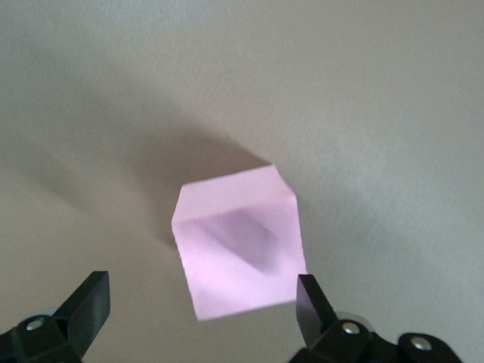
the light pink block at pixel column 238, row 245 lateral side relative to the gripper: right
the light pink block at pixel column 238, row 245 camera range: 15.5 centimetres
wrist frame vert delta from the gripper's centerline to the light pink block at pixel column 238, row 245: up by 2.6 centimetres
